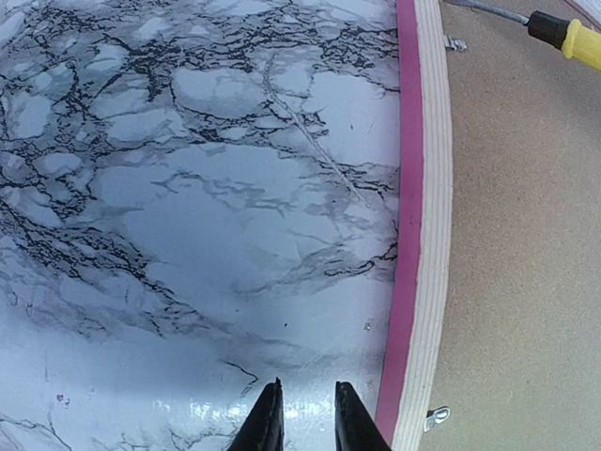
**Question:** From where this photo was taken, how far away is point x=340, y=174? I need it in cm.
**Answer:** Close to 12.5 cm.

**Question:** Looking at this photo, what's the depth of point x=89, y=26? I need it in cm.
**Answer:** Roughly 10.5 cm.

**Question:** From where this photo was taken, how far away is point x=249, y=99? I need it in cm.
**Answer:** Around 11.9 cm.

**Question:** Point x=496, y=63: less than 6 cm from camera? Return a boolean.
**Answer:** False

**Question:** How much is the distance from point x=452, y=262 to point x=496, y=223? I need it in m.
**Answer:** 0.033 m or so.

